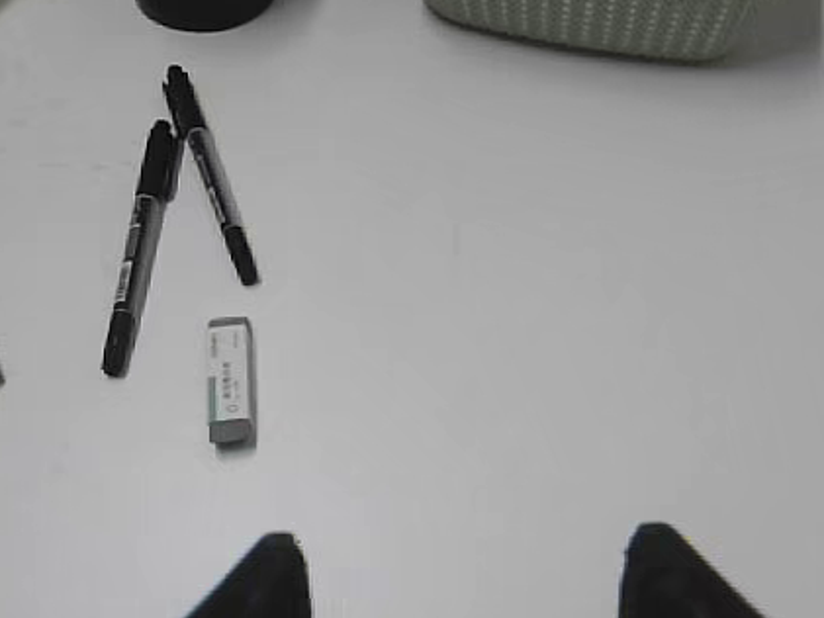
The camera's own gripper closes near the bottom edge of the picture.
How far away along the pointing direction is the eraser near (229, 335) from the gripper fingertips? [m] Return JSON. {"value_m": 0.254}
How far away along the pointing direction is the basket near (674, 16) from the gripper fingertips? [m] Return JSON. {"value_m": 0.381}
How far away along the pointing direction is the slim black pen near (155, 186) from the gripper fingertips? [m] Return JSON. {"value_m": 0.322}
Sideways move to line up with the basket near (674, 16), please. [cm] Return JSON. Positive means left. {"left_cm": -10.2}
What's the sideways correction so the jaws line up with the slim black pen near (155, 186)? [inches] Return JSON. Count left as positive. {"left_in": 5.1}
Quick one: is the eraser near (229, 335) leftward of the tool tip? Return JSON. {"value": true}
